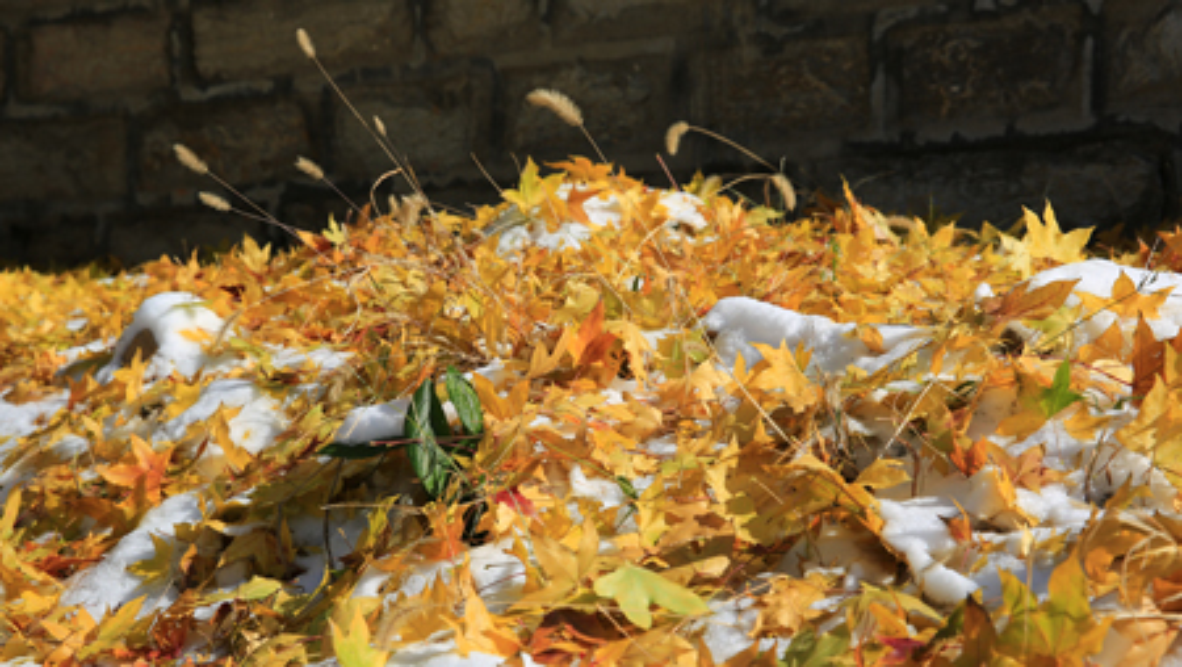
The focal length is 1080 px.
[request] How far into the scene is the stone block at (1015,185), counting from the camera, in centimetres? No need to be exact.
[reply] about 141 cm
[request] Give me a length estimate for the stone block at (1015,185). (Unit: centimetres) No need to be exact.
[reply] about 45 cm
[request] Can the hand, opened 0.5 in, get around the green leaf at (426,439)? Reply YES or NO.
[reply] NO
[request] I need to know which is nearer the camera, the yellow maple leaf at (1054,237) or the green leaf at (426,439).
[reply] the green leaf
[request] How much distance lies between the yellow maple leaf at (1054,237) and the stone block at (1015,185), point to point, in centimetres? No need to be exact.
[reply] about 47 cm
